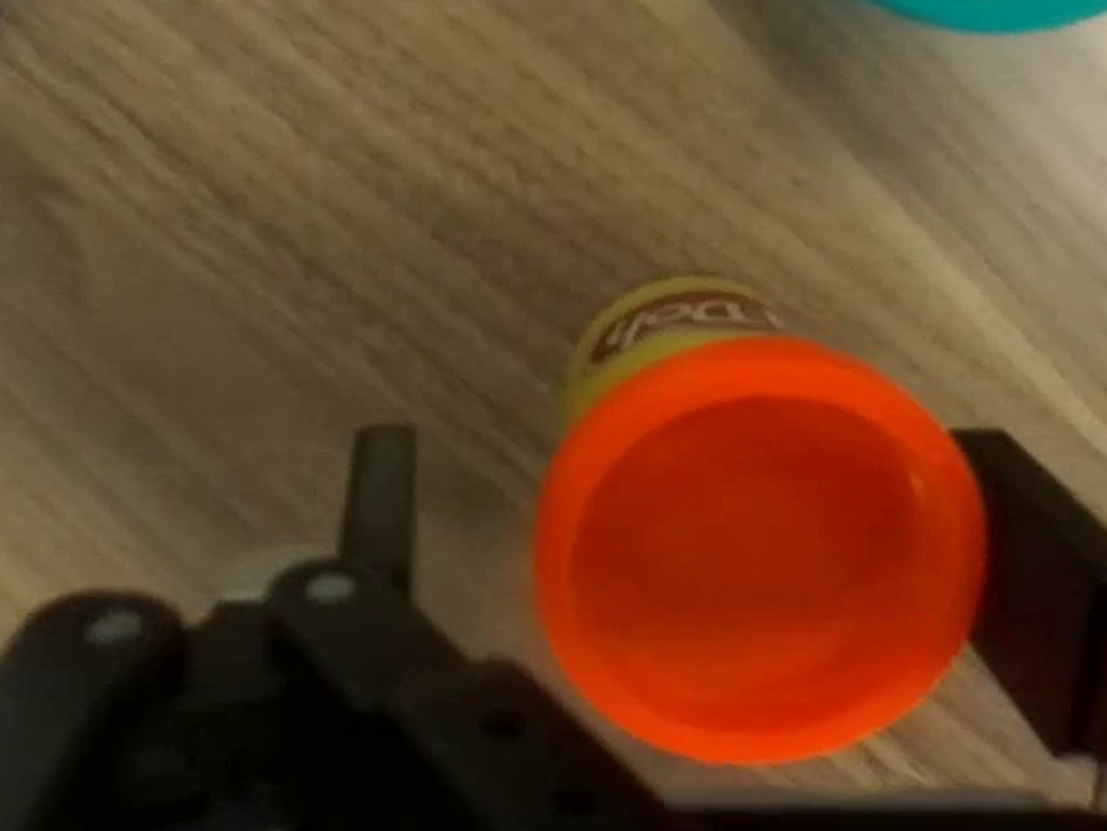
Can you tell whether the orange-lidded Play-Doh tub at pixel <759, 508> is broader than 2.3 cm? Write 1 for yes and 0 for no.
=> 1
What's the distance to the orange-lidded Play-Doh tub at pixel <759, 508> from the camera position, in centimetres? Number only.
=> 14.8
